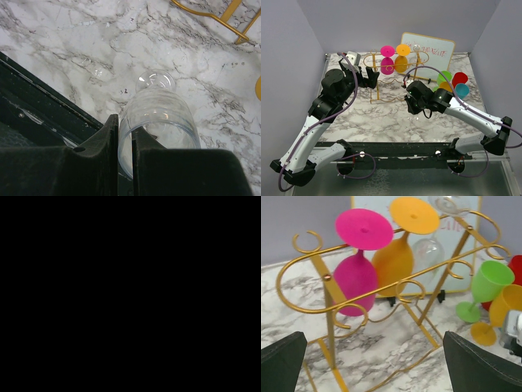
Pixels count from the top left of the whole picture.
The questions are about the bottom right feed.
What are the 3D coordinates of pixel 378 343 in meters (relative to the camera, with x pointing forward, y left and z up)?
(0.583, 0.034, -0.127)

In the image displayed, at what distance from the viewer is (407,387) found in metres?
0.53

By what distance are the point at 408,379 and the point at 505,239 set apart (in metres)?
0.68

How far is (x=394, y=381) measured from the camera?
1.740ft

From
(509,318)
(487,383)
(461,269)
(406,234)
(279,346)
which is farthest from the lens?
(461,269)

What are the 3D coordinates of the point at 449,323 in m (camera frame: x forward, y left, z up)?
(0.657, -0.163, -0.084)

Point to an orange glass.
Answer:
(393, 263)

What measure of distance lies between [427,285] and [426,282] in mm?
16

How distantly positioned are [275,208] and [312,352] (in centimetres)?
36.6

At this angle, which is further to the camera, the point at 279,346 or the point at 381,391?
the point at 381,391

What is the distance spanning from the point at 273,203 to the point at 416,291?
0.43 m

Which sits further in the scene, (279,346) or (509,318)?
(509,318)

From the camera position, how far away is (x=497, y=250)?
2.971 ft

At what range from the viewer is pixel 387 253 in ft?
1.30

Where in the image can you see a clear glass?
(429, 251)

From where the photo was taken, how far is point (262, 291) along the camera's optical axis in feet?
2.05

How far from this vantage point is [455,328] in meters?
0.65

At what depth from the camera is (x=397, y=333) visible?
0.61 meters

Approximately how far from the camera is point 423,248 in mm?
452

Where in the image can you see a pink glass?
[354,278]
